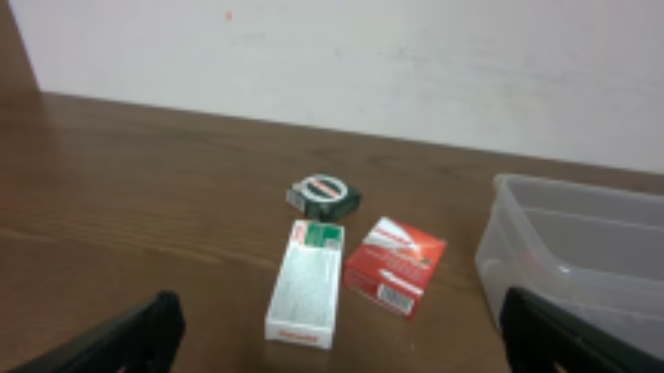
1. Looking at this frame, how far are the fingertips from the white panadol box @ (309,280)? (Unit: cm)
19.0
